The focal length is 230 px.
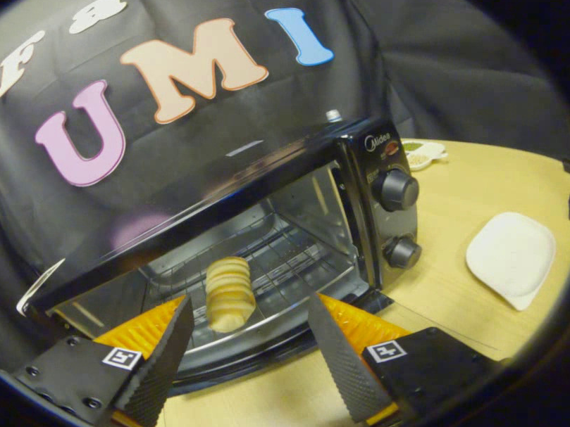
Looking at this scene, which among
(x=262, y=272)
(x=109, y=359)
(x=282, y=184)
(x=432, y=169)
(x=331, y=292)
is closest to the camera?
(x=109, y=359)

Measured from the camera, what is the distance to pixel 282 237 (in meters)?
0.338

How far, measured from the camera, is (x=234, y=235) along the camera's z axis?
1.142ft

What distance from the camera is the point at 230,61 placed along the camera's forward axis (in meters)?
0.499

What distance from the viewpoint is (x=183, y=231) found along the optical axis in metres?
0.110

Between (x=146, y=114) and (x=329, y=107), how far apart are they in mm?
552

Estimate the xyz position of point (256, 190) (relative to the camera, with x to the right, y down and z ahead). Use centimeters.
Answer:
(-1.5, -1.4, 12.1)

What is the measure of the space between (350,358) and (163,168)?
62.3 cm

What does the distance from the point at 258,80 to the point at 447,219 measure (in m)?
0.604

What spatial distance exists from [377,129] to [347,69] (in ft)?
2.392

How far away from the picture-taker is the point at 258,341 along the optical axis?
19.6 centimetres

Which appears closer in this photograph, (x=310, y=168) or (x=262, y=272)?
(x=310, y=168)

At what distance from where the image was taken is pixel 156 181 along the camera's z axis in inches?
21.62

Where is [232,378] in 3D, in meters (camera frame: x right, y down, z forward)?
(-0.042, 0.188, 0.167)

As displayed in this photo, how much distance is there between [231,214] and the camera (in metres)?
0.118

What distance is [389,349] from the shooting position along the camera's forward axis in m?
0.068

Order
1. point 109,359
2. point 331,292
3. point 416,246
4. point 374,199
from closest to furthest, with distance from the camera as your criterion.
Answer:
point 109,359 < point 374,199 < point 416,246 < point 331,292

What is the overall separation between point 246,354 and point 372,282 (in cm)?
14.5

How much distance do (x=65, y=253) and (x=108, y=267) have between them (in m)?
0.757

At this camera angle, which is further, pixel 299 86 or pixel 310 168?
pixel 299 86

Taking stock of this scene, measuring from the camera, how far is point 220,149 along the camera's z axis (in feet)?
1.929

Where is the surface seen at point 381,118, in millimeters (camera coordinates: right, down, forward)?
(74, -78, 146)

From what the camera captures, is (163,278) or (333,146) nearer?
(333,146)
